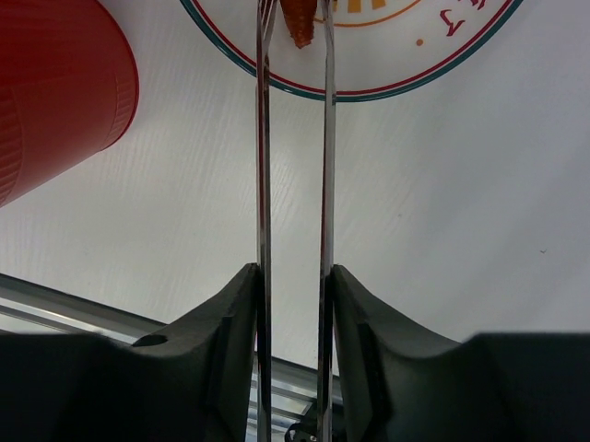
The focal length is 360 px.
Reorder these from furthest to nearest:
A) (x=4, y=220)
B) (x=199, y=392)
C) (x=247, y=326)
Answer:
(x=4, y=220)
(x=247, y=326)
(x=199, y=392)

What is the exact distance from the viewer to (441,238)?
27.1cm

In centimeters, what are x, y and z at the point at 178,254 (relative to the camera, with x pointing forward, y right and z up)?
(28.0, -9.4, -2.3)

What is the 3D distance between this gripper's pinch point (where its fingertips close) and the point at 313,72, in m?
0.119

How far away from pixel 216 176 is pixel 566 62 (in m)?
0.229

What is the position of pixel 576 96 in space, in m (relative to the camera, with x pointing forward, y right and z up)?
(0.222, 0.173, 0.080)

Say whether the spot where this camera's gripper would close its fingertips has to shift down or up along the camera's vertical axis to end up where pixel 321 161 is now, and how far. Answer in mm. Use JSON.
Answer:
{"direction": "up", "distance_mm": 62}

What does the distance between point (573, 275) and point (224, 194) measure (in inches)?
11.08

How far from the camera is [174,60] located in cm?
21.5

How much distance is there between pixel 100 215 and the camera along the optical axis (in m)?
0.265

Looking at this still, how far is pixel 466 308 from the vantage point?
30.2 centimetres

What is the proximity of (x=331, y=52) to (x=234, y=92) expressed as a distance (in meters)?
0.064

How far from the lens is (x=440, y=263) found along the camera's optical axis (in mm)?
282

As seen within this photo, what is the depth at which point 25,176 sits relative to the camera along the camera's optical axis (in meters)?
0.144

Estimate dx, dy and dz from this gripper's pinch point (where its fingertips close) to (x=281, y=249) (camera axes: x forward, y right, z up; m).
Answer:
(0.128, -0.011, 0.001)

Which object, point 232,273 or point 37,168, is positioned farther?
point 232,273

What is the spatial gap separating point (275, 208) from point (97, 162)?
126mm

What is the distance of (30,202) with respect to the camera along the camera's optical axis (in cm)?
26.1

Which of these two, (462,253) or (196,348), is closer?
(196,348)

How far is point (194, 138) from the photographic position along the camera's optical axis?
23.8 centimetres

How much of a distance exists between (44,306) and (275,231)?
21.6 centimetres

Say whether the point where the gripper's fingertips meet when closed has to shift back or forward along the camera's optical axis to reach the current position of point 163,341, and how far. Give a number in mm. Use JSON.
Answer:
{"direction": "back", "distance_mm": 77}

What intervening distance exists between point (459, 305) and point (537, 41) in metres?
0.197

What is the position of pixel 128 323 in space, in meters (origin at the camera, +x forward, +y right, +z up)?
(0.317, -0.150, -0.087)

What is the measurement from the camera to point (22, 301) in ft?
1.002

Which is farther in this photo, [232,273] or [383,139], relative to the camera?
[232,273]

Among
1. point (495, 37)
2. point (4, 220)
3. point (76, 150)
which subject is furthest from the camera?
point (4, 220)
